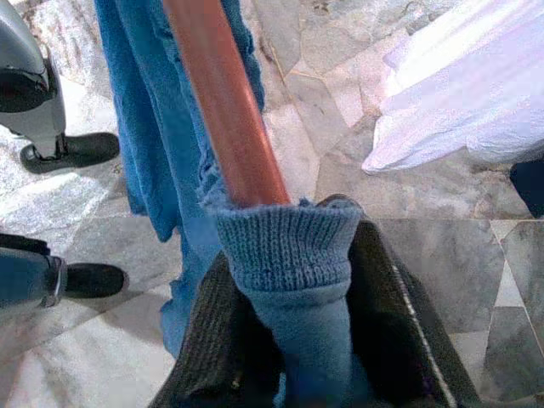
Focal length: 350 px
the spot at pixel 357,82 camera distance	0.958 m
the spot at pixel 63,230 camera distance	0.695 m
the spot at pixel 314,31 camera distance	0.966 m
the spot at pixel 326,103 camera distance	0.917 m
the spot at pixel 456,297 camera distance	0.886 m
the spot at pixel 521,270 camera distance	0.945 m
